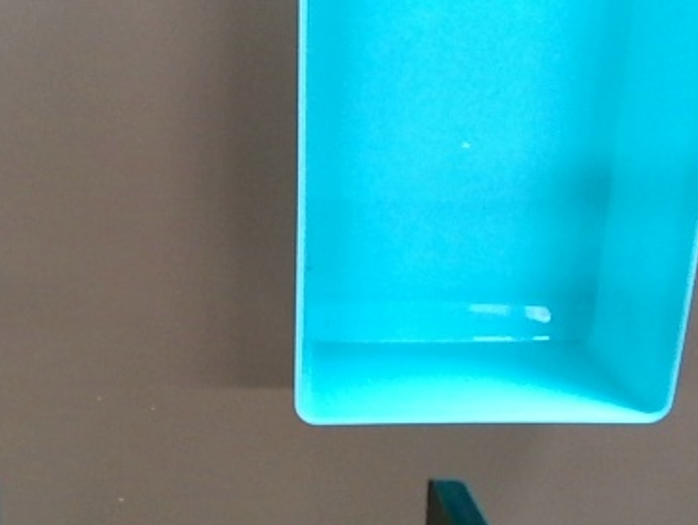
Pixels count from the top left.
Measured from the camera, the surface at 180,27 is 48.0 centimetres away.
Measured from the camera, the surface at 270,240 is 53.5 centimetres away.
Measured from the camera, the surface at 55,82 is 48.1 centimetres away.
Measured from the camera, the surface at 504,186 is 54.3 centimetres away.
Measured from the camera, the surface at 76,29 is 47.2 centimetres away.
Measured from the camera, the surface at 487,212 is 54.7 centimetres away.
